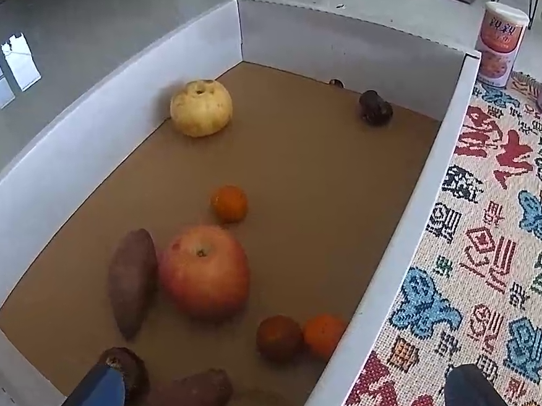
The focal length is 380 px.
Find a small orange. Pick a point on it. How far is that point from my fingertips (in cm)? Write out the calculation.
Where the fingertips would meet: pixel (284, 362), depth ≈ 12.9 cm
Small orange: pixel (229, 204), depth ≈ 31.4 cm
Ahead = object depth − fingertip depth = 31.4 − 12.9 = 18.5 cm
Right of the fingertips ≈ -4.4 cm
Down from the fingertips ≈ -8.1 cm
Straight-line distance = √(ahead² + right² + down²) = √(18.5² + (-4.4)² + (-8.1)²) = 20.7 cm
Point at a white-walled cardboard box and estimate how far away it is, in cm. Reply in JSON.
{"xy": [406, 228], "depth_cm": 20.5}
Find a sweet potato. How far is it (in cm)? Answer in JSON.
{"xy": [133, 281], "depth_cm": 26.7}
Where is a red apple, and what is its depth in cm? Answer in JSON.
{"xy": [204, 270], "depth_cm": 24.6}
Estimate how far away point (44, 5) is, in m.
2.383
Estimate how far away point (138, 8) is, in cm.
194.5
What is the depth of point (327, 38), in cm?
38.3
